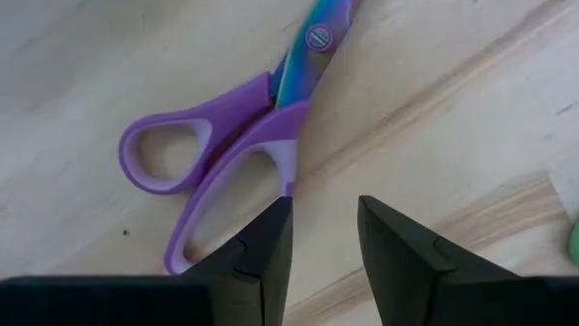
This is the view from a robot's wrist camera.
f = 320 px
After a 0.04 meters push forward along its pointing axis, is the end effector still shy of the purple scissors at (239,135)? (yes/no) -> No.
pointing at the purple scissors at (239,135): required horizontal and vertical move
A rough figure will do. -> 0.03 meters left and 0.02 meters up.
